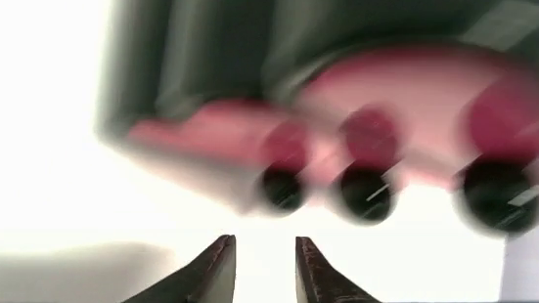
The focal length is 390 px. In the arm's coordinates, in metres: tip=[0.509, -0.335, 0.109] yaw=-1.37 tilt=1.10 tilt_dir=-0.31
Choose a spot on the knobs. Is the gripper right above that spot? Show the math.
Knobs: pixel (364, 196)
Going straight down, the gripper lands at: (161, 231)
Gap right in the image: about 0.048 m
Gap up in the image: about 0.019 m
Image right, in the arm's axes = (cos(yaw), sin(yaw)) = (cos(-1.37), sin(-1.37)) = (0.199, -0.980)
Image up, in the arm's axes = (-sin(yaw), cos(yaw)) = (0.980, 0.199)
Move = gap right * image right + gap up * image up = 0.048 * (0.199, -0.980) + 0.019 * (0.980, 0.199) = (0.028, -0.043) m
Target = tip + move = (0.509, -0.335) + (0.028, -0.043) = (0.537, -0.378) m
Length of the move = sqrt(0.028^2 + (-0.043)^2) = 0.051 m
Lined up (within 0.02 m)? 0.051 >= 0.02, so no
